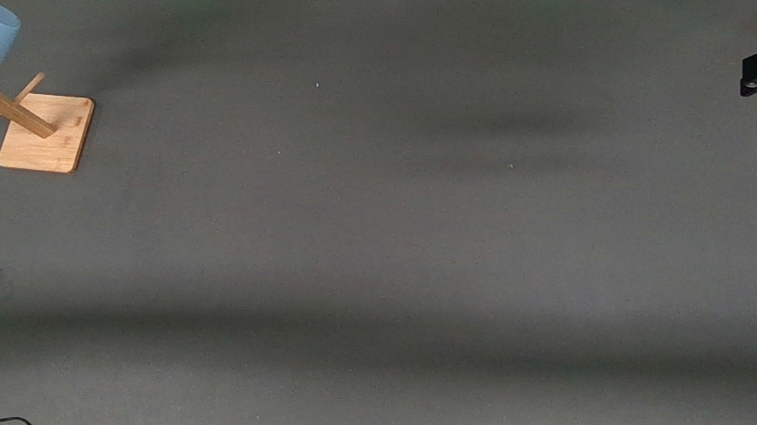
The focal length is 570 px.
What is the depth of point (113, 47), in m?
1.207
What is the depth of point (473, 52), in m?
1.162
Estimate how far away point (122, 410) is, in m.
0.955
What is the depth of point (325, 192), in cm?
107.5
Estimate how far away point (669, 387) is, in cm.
93.1
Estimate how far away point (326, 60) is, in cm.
117.2
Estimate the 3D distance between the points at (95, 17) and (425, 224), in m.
0.826
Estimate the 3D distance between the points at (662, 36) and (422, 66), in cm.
49.2
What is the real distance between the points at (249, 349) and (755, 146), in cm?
100.0
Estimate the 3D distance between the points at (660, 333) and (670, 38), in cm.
57.7
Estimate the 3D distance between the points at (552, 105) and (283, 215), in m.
0.562
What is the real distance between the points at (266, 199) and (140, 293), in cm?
27.6
